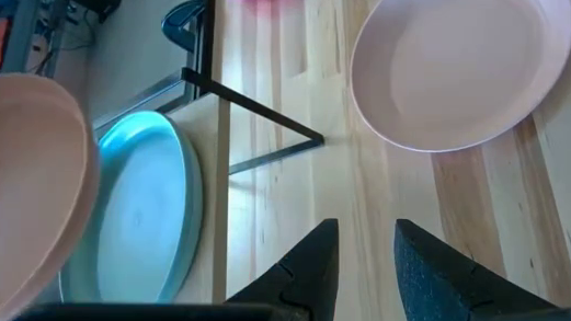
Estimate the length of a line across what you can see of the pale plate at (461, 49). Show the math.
Physical size ~ 19.1 cm
Edges: (352, 62), (564, 62)
Size in pixels = 564 - 352 = 212 px
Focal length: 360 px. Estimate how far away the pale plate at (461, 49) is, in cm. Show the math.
Depth = focal length * physical size / size in pixels = 360 * 19.1 / 212 = 32.4 cm
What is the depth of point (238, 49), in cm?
53.3
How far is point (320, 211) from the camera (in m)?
0.383
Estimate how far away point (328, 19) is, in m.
0.444
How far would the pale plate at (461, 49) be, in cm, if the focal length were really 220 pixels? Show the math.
Depth = focal length * physical size / size in pixels = 220 * 19.1 / 212 = 19.8 cm
